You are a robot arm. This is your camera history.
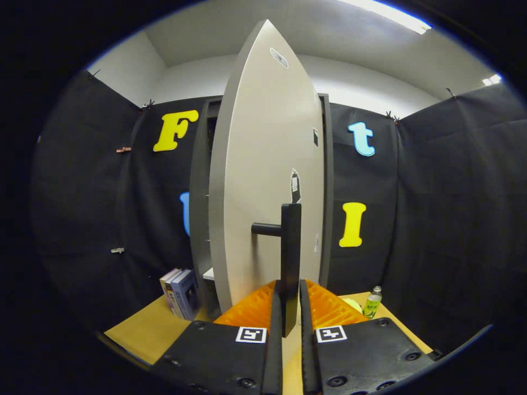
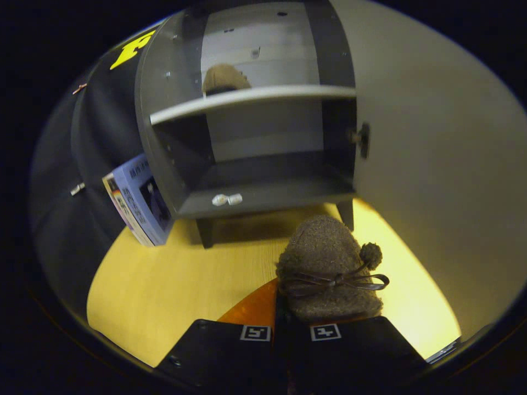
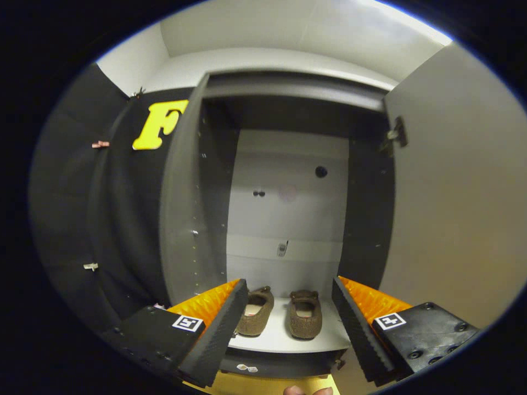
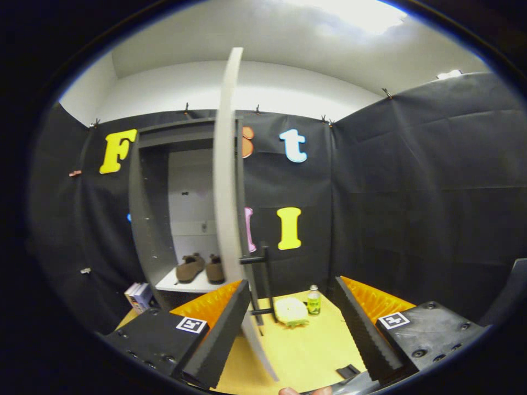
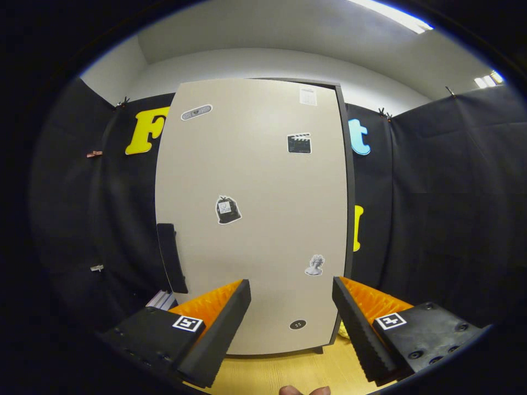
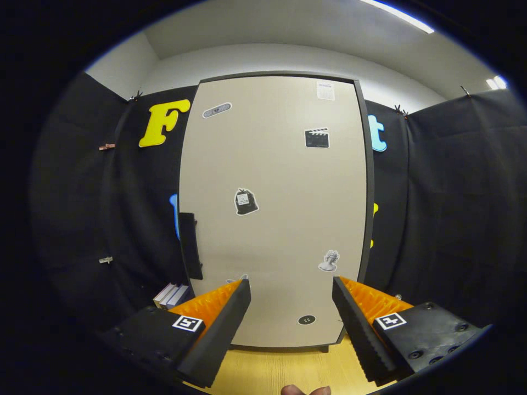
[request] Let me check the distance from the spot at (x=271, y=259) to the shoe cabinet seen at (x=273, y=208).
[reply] 10.3cm.
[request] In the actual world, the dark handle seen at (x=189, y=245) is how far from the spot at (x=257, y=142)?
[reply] 24.6cm.
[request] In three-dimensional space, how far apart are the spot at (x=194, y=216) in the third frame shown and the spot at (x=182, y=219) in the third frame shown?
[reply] 3.9cm.
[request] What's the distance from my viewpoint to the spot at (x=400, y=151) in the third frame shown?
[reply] 21.1cm.
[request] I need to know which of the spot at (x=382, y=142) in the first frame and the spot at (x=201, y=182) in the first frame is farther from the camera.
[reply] The spot at (x=382, y=142) in the first frame.
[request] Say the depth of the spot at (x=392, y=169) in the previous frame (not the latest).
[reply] 91.8cm.
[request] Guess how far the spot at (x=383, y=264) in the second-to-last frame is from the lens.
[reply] 89.0cm.
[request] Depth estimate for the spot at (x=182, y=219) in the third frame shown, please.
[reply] 27.9cm.
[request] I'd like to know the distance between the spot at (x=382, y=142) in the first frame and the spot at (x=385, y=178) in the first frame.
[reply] 29.9cm.
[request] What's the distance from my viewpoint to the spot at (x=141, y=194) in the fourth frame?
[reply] 53.2cm.
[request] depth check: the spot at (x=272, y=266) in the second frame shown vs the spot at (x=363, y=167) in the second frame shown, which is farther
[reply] The spot at (x=272, y=266) in the second frame shown.
